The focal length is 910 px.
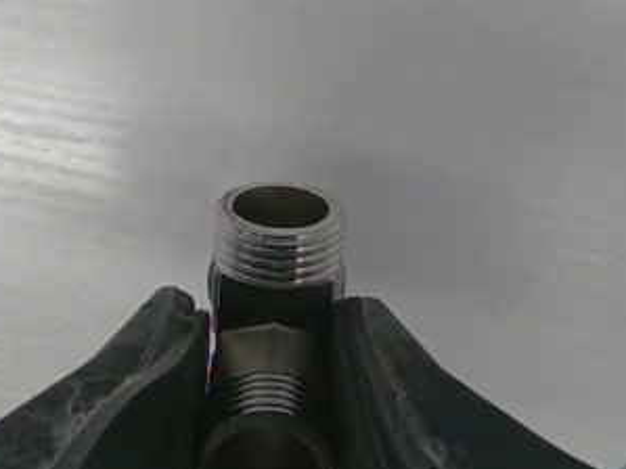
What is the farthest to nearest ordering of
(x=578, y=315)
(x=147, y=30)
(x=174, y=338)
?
(x=578, y=315) → (x=147, y=30) → (x=174, y=338)

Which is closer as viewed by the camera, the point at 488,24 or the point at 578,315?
the point at 488,24

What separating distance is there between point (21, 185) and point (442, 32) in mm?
98

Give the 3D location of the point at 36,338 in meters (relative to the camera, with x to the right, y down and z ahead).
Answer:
(-0.065, 0.024, 0.209)

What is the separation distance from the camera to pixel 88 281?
0.676ft

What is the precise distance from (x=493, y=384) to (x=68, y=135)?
11.9 centimetres

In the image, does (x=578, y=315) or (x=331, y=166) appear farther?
(x=578, y=315)

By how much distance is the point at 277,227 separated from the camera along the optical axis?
0.494 feet

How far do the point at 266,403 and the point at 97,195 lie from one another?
90mm

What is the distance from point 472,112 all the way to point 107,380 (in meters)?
0.126

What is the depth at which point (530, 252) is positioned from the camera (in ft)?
0.710

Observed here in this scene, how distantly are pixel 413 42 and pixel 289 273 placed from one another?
0.079 meters

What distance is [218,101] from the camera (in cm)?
19.5

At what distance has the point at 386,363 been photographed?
0.106 meters

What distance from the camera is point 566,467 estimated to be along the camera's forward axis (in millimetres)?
79

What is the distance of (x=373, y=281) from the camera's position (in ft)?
0.703

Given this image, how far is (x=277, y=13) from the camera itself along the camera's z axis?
18.9 cm

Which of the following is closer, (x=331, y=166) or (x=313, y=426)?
(x=313, y=426)

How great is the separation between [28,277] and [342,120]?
7.9 cm

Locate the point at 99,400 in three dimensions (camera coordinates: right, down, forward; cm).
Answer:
(-2.2, 1.7, 9.3)

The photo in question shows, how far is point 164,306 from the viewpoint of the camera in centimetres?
12.9

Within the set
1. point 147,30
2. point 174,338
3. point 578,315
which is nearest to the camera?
point 174,338

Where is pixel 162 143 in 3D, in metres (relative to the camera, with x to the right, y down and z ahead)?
(-0.033, -0.020, 0.197)
